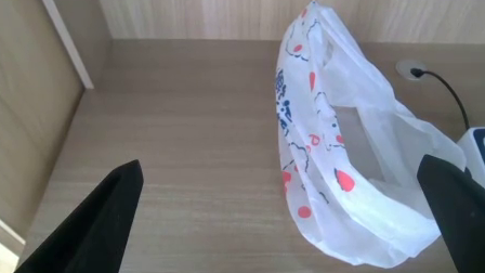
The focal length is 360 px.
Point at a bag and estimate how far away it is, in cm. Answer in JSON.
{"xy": [355, 140], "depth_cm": 50.0}
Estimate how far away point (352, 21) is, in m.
0.593
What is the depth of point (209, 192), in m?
0.456
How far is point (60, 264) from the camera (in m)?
0.086
